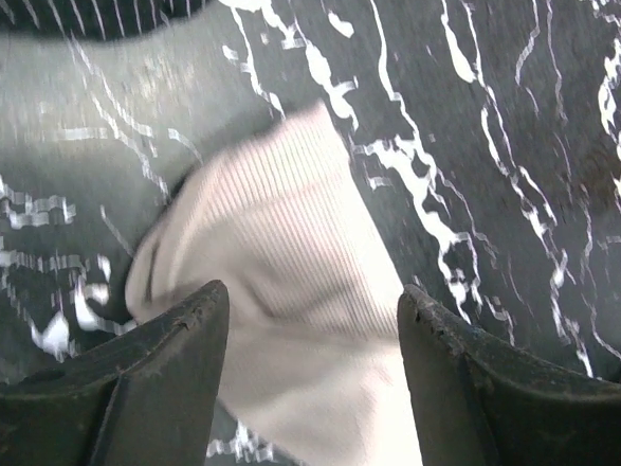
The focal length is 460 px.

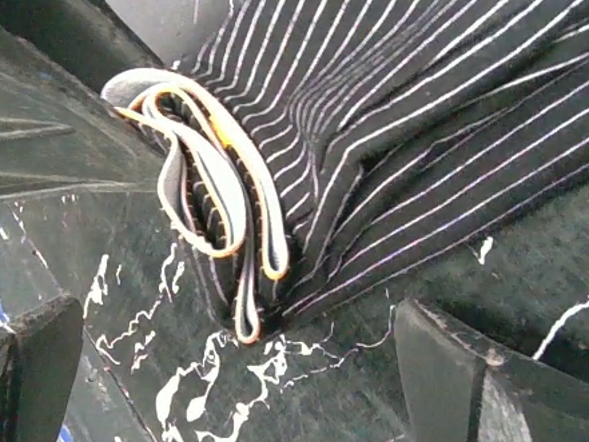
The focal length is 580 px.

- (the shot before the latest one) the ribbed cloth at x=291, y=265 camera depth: 0.16 metres
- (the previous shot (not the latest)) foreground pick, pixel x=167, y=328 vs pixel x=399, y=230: Pixel x=167, y=328
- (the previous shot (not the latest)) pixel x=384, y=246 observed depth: 0.19 metres
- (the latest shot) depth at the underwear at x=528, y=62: 0.13 metres
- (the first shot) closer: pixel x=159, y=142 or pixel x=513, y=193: Pixel x=159, y=142
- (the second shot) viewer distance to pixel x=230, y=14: 0.19 metres
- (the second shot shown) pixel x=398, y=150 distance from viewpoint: 0.15 metres
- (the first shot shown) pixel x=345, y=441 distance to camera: 0.17 metres
